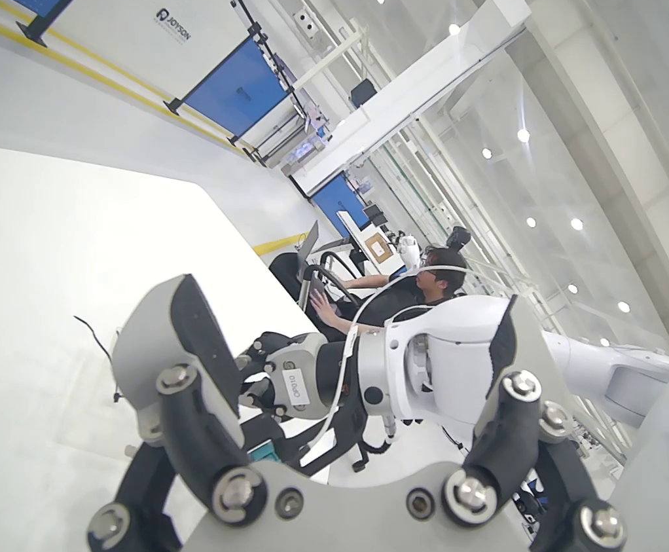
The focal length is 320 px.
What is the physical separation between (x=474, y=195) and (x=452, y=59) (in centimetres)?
225.9

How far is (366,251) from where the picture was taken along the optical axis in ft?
8.071

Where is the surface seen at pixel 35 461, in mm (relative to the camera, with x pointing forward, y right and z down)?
(211, -209, 128)

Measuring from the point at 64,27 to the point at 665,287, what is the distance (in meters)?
6.214

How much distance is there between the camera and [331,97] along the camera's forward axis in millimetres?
5508

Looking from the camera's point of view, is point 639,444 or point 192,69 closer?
point 639,444

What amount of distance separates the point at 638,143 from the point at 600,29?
1201 millimetres

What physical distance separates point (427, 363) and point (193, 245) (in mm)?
496

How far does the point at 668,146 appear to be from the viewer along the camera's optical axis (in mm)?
2633

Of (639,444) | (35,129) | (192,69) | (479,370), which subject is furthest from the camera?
(192,69)

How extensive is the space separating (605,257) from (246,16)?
203.18 inches

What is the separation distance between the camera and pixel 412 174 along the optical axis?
5.730 meters

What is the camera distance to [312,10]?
15.193 feet

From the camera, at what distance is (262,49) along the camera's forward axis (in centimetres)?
314.9

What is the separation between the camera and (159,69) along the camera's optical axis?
2.555m

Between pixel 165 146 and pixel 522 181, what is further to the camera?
pixel 522 181

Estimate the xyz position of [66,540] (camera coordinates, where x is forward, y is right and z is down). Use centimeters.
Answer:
(19.5, -17.8, 17.4)

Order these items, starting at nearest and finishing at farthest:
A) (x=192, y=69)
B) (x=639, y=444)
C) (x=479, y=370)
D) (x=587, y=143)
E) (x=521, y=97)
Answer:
(x=479, y=370)
(x=639, y=444)
(x=192, y=69)
(x=587, y=143)
(x=521, y=97)

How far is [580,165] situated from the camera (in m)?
3.730

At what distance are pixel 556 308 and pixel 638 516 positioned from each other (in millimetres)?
6031

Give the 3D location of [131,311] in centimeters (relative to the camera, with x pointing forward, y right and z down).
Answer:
(37.2, -23.7, 4.1)

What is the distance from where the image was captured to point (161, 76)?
103.54 inches

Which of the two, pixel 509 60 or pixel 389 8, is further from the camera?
pixel 389 8
